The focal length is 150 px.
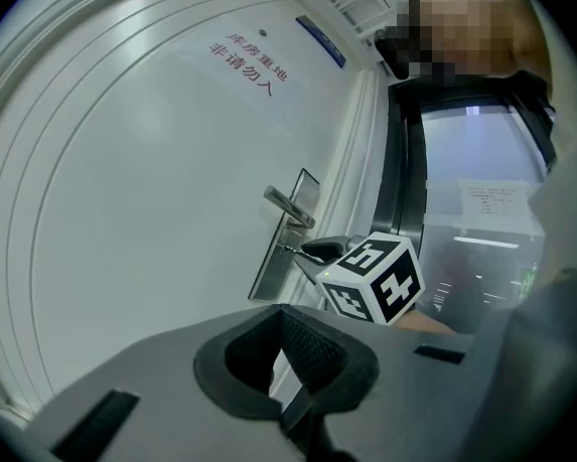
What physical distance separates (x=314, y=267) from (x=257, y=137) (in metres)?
0.28

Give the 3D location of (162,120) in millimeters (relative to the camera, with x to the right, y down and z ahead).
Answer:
(-204, -187, 171)

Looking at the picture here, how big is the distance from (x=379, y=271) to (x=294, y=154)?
0.32m

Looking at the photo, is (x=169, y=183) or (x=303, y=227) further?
(x=303, y=227)

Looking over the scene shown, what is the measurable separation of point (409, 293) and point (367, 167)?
465 mm

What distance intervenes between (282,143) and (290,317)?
0.35m

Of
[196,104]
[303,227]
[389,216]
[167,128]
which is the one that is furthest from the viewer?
[389,216]

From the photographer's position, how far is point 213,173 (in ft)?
0.79

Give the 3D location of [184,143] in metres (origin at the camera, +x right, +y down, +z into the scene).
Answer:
(-0.171, -0.149, 0.202)

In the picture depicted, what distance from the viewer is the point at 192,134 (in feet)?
0.68

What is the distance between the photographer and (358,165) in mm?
446

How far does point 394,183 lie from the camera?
0.57 meters

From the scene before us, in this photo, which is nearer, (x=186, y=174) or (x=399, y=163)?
(x=186, y=174)

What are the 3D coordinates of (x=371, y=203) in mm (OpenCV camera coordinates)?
(322, -106, 555)

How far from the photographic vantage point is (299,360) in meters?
0.08

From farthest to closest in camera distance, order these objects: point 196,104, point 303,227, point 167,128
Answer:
point 303,227 > point 196,104 > point 167,128

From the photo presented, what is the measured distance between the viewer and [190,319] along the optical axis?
229 mm

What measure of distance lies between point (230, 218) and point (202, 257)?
0.279 feet

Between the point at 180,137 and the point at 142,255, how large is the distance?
0.670ft

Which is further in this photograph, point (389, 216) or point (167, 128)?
point (389, 216)

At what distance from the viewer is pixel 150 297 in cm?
18.5

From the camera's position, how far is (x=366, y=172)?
18.17 inches

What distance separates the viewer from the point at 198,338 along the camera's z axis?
58 mm
